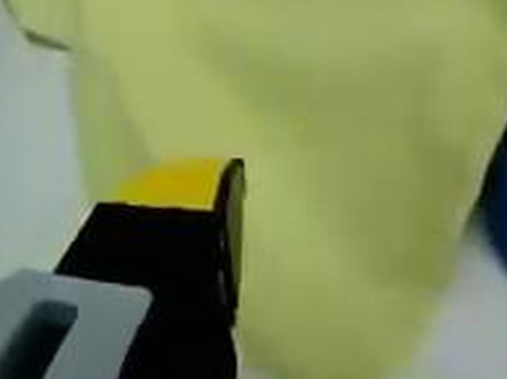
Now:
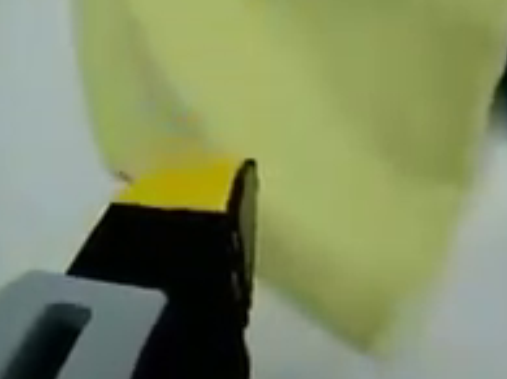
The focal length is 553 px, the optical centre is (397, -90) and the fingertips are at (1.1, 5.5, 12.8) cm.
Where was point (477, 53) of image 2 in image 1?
[454, 180]
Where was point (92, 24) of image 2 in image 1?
[88, 100]
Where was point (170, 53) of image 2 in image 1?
[162, 143]
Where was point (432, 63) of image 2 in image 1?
[412, 185]
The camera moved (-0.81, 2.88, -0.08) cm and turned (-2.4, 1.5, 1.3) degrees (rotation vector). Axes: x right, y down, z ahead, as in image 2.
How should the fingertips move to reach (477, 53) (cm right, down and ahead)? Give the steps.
Match in image 1: (454, 180)
Lens distortion: too large to triangulate
Depth ≈ 14.6 cm
Right of the camera ≈ 2.2 cm
Down from the camera ≈ 3.9 cm
From the fingertips = (right, down, depth) − fingertips = (2.2, 3.9, 14.6) − (1.1, 5.5, 12.8) = (1.1, -1.6, 1.8) cm
Between the fingers? no
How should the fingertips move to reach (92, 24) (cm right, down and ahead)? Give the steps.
Match in image 1: (88, 100)
Lens distortion: too large to triangulate
Depth ≈ 18.6 cm
Right of the camera ≈ -11.7 cm
Down from the camera ≈ 4.4 cm
From the fingertips = (right, down, depth) − fingertips = (-11.7, 4.4, 18.6) − (1.1, 5.5, 12.8) = (-12.8, -1.1, 5.8) cm
Between the fingers? no
